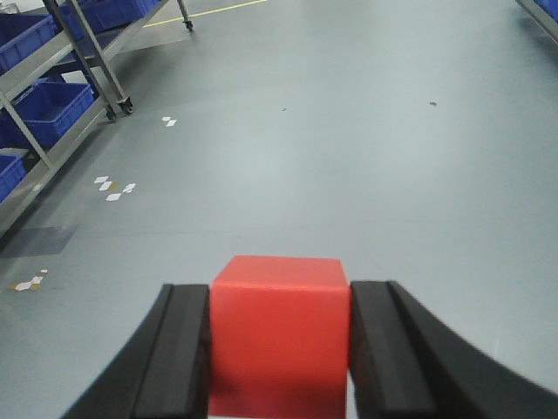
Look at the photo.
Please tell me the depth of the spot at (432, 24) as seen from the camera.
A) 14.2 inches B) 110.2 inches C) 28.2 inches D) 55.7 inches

B

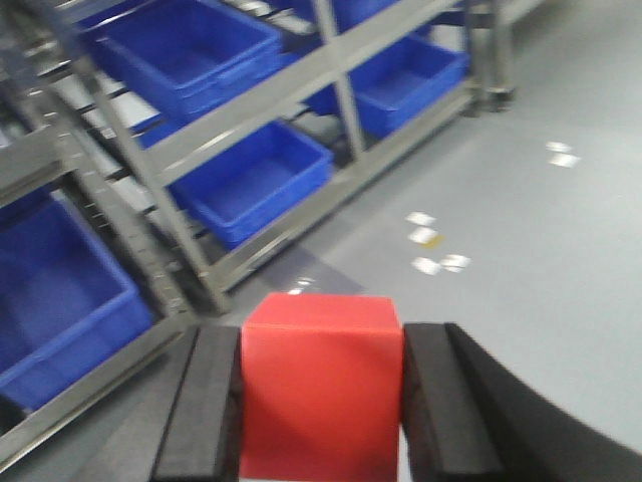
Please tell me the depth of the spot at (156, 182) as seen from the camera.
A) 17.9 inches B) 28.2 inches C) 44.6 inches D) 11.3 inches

C

